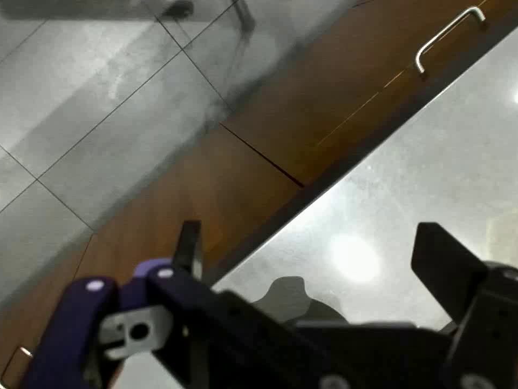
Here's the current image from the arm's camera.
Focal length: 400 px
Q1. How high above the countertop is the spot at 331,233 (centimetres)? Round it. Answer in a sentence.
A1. Its height is 0 cm.

